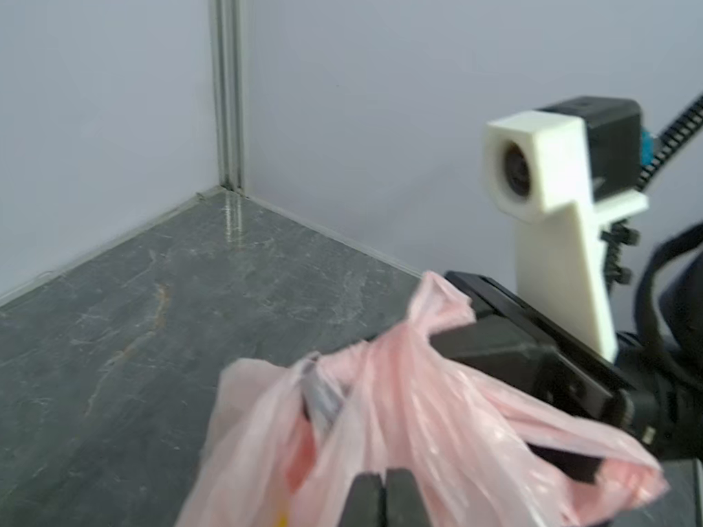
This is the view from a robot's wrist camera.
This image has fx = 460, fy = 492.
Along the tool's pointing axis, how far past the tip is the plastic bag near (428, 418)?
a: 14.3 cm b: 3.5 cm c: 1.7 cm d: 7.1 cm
b
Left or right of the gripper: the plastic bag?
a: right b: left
a
